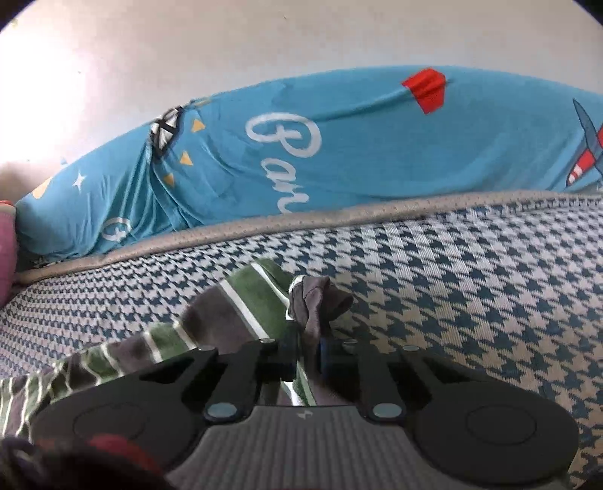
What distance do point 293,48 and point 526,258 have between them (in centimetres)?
38.1

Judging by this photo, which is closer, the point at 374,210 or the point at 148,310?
the point at 148,310

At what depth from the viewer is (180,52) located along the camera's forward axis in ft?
1.01

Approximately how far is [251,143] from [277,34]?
0.18 metres

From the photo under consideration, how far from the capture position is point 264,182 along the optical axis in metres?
0.31

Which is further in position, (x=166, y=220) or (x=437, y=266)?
(x=166, y=220)

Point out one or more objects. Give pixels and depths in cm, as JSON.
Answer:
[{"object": "teal printed sheet", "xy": [357, 150], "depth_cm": 28.8}]

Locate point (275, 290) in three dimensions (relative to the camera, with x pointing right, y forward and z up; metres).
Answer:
(-0.020, 0.191, -0.019)

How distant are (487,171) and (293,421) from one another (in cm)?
34.5

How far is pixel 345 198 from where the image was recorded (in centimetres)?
31.0

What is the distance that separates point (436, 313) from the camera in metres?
0.18

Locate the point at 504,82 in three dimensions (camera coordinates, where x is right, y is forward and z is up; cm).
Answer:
(25.8, 23.7, 23.4)

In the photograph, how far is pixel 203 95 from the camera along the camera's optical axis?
349mm

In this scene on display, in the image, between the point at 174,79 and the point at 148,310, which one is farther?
the point at 174,79

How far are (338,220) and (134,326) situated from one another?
0.781 feet

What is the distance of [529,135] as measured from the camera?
0.819 ft

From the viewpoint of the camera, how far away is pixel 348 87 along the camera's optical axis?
267 millimetres

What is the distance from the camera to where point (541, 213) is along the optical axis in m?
0.24
